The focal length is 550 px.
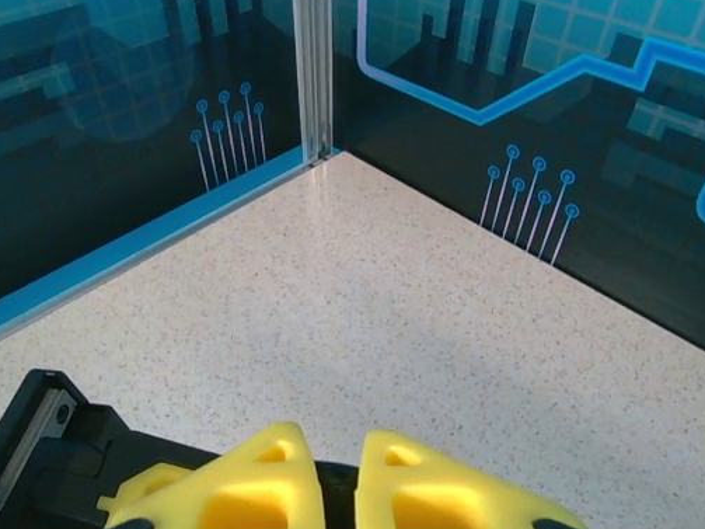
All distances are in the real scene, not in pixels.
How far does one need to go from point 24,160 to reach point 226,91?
0.28 metres

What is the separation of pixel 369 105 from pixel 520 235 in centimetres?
29.4

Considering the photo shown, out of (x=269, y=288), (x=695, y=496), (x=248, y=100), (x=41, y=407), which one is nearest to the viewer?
(x=41, y=407)

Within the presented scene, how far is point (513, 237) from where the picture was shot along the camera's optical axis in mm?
745

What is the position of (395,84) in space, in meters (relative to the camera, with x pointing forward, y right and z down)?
(0.765, 0.060, -0.251)

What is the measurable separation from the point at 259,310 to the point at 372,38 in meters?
0.40

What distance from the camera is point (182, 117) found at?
28.85 inches

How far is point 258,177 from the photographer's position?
0.86 m

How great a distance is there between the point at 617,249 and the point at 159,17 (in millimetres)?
604

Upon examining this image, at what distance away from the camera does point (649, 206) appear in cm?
59.0

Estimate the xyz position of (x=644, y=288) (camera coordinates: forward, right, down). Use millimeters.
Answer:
(643, 336, 27)

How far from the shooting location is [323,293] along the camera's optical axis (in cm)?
67.2

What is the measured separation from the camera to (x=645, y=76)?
0.53 metres

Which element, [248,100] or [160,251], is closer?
[160,251]

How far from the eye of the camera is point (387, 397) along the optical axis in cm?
57.0

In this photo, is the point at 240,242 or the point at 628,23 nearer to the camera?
the point at 628,23

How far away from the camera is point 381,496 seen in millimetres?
69

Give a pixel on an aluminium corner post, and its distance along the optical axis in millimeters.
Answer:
(310, 39), 800 millimeters
